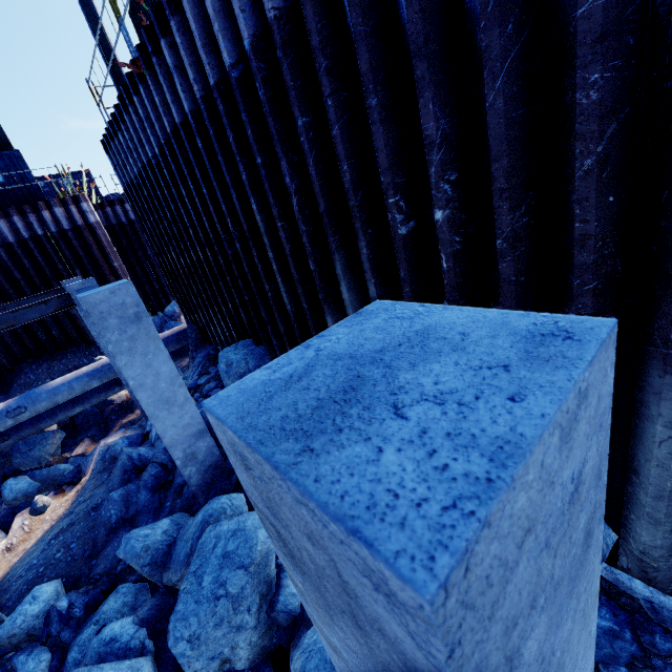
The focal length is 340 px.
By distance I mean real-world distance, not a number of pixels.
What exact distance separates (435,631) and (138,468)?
8505mm

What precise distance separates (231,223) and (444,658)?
19.8 ft

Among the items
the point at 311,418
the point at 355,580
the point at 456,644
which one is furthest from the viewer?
the point at 311,418

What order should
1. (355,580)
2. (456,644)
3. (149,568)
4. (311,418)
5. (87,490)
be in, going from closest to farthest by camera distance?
(456,644) < (355,580) < (311,418) < (149,568) < (87,490)

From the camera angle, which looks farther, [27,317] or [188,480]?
[27,317]

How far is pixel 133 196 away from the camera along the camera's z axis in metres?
9.27

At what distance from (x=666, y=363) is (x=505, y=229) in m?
1.32

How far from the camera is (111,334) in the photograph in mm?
4344

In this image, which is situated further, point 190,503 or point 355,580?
point 190,503

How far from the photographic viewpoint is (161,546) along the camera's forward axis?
467 cm

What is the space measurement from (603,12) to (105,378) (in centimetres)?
1243

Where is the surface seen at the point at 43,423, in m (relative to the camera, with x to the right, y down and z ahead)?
(-8.68, 2.60, 9.98)

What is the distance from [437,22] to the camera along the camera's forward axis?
7.41 feet

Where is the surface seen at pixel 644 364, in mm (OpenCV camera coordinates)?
(2107, 197, 2297)

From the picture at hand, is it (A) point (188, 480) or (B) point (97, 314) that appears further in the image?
(A) point (188, 480)

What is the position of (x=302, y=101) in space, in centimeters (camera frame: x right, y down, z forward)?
(-33, -236, 338)

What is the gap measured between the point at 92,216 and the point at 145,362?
1526 centimetres

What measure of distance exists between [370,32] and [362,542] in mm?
3387

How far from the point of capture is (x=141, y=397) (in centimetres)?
467

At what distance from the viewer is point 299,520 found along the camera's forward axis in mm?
542

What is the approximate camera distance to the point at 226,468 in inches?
218

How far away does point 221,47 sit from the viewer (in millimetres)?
3854

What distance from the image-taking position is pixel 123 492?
6402 millimetres
